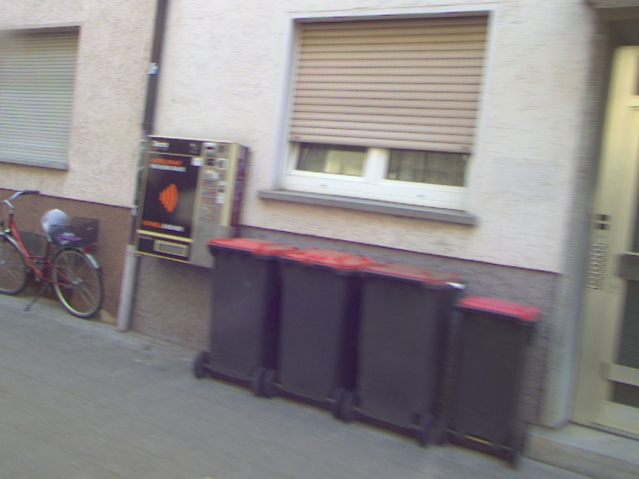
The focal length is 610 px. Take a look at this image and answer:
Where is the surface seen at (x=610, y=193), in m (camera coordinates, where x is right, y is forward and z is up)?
(1.94, 4.29, 0.30)

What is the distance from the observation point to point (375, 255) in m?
4.71

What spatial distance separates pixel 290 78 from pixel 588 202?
2467 millimetres

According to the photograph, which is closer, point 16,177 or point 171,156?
point 171,156

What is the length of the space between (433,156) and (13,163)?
14.7 feet

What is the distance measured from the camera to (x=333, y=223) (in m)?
4.87

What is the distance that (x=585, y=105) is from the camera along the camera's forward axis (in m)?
4.11

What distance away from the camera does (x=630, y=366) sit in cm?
423

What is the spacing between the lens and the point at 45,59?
657cm

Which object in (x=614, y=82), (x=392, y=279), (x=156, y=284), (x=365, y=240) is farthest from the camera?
(x=156, y=284)

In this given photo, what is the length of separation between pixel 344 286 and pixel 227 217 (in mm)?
1365

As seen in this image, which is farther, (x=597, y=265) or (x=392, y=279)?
(x=597, y=265)

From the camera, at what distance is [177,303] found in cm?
551

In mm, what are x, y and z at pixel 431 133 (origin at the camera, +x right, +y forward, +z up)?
(833, 4712, 777)

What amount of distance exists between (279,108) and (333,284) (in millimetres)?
1709

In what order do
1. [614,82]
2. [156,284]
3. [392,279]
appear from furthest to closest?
1. [156,284]
2. [614,82]
3. [392,279]

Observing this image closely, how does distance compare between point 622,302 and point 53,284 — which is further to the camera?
point 53,284

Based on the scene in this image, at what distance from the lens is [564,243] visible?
4175 mm

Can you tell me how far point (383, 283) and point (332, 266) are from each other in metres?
0.36

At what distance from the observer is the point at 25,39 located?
6.71 meters

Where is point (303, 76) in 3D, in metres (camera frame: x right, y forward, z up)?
(-0.15, 5.15, 1.33)

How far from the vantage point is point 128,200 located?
5.77 meters

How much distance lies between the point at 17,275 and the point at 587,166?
5571 millimetres
